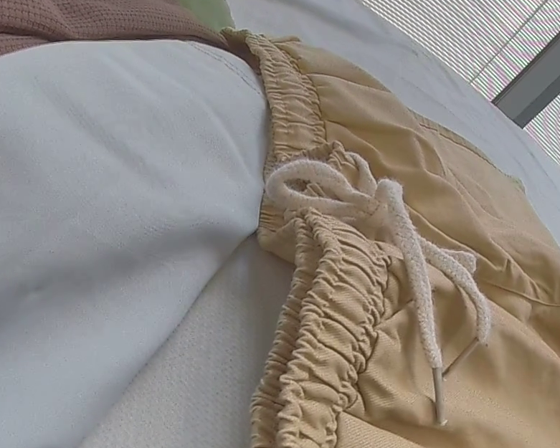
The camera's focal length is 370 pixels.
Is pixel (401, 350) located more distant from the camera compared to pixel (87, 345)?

Yes.

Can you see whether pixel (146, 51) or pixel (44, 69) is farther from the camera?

Pixel (146, 51).

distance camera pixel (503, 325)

About 17.1 cm.

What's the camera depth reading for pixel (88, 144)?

About 9.5 cm.

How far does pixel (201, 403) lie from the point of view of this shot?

About 10.3 cm.

